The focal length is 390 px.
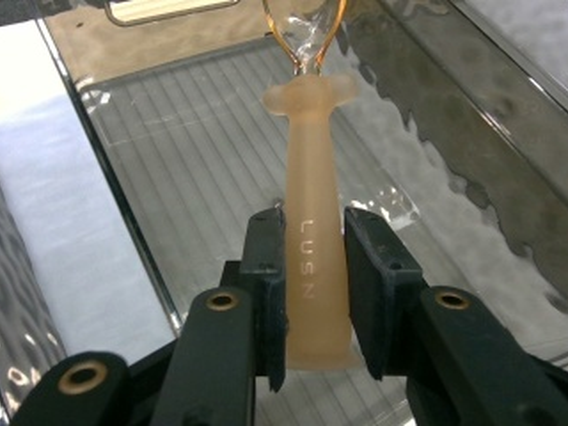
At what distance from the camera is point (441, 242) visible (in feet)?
0.728

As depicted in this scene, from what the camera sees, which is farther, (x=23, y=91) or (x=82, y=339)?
(x=23, y=91)

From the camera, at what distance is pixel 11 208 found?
18.9 cm

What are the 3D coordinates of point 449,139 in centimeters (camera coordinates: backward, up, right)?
(-18.9, 3.6, 8.1)

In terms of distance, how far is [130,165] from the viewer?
8.26 inches

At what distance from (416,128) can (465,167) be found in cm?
3.5

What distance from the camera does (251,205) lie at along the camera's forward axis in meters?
0.212

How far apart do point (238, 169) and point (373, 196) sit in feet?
0.265

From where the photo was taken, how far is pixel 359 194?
22.8 centimetres

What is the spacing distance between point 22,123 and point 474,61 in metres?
0.250

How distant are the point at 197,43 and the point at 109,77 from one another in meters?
0.062

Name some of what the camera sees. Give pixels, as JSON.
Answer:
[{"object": "small plastic utensil", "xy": [315, 267]}]

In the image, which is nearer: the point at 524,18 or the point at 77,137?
the point at 77,137

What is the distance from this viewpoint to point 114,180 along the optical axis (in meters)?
0.206

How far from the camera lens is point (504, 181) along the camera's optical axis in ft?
0.556

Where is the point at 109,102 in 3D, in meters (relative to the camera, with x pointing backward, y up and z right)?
(-0.227, 0.066, -0.104)

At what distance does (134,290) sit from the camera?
18.2 cm
